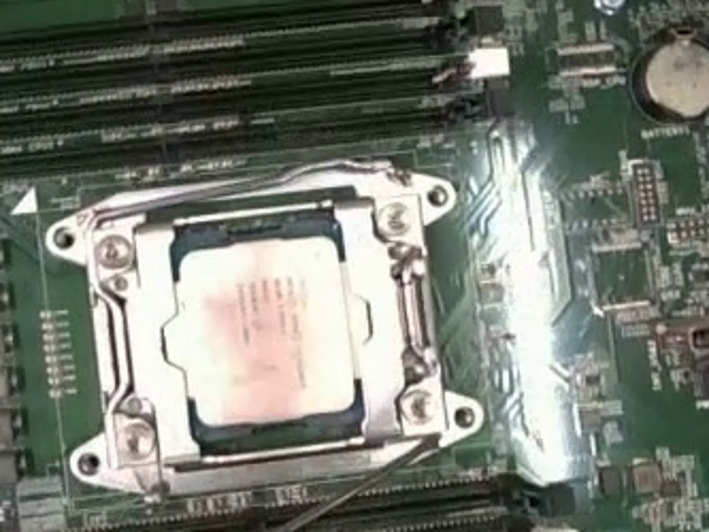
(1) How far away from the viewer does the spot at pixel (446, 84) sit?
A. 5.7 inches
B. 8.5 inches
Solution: B
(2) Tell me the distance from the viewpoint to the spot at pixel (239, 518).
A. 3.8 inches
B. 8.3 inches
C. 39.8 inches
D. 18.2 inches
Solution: B
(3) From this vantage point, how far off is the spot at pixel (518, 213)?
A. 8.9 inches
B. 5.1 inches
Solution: A
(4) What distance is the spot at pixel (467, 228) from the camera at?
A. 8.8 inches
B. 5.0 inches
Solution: A
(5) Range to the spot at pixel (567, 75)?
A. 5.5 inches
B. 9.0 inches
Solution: B
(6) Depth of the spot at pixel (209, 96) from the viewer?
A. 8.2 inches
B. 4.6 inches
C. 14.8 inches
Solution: A
